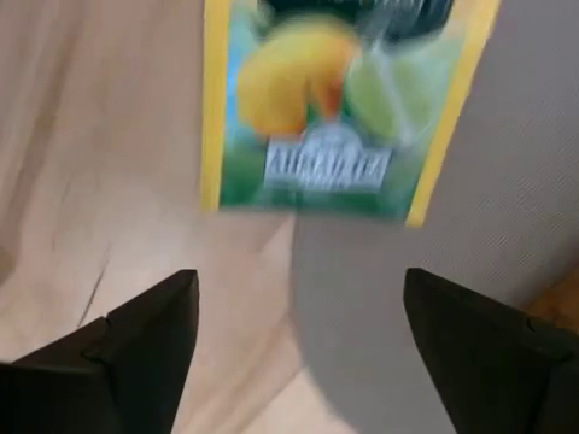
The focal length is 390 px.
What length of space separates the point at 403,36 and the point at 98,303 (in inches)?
4.42

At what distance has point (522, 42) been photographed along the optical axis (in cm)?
10.0

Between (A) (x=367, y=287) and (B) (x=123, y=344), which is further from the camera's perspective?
(A) (x=367, y=287)

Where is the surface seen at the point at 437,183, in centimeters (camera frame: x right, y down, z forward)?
(4.4, -1.0, 11.8)

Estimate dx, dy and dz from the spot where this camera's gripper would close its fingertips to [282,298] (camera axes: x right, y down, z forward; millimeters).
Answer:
(-7, 7, 22)

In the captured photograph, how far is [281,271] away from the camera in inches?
4.93

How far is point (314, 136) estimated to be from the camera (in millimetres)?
97

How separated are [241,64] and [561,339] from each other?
0.265 ft

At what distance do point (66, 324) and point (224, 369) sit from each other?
0.190 ft

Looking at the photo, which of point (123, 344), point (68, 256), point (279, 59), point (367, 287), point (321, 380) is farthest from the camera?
point (321, 380)

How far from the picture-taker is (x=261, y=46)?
85 mm

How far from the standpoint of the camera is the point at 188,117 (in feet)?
0.308

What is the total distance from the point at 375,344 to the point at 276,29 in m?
0.119

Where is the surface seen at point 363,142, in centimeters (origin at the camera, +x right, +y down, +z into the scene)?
(1.9, -1.9, 10.0)

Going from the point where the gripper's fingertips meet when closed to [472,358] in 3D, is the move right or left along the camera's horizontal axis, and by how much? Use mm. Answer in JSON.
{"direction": "right", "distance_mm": 32}

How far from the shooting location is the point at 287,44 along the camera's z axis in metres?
0.085

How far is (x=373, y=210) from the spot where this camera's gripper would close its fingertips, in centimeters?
2.9

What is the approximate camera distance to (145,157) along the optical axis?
0.318 ft

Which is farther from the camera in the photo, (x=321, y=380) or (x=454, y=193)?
(x=321, y=380)

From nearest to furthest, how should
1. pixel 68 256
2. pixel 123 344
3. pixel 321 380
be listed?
pixel 123 344 → pixel 68 256 → pixel 321 380

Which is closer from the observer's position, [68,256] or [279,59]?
[279,59]

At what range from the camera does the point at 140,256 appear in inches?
4.41

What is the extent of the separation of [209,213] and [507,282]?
0.114 metres

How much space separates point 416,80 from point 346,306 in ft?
0.258

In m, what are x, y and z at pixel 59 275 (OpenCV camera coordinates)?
(-0.067, 0.017, 0.110)

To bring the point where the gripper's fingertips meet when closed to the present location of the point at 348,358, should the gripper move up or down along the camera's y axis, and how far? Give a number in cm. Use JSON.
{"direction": "down", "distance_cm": 3.6}

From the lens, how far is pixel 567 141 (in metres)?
0.119
